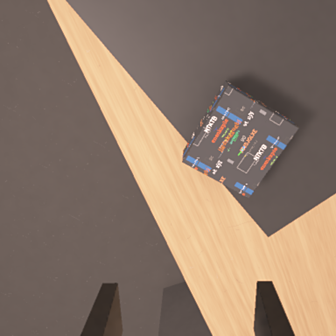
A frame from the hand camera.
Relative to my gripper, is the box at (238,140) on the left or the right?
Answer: Right
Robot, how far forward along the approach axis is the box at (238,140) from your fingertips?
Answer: 247mm
